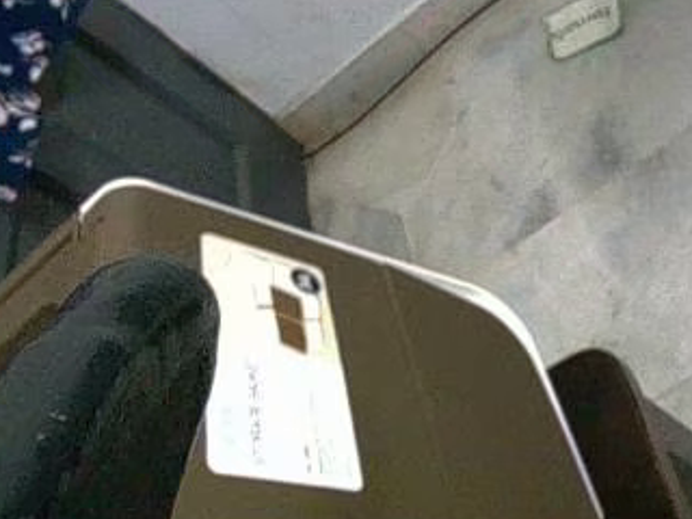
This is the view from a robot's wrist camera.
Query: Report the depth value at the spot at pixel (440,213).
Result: ~124.9 cm.
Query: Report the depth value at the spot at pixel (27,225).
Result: ~95.6 cm.
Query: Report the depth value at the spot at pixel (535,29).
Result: ~128.2 cm.
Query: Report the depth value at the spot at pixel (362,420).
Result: ~29.9 cm.
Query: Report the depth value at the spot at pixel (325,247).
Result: ~35.6 cm.
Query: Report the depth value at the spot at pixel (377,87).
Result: ~145.1 cm.
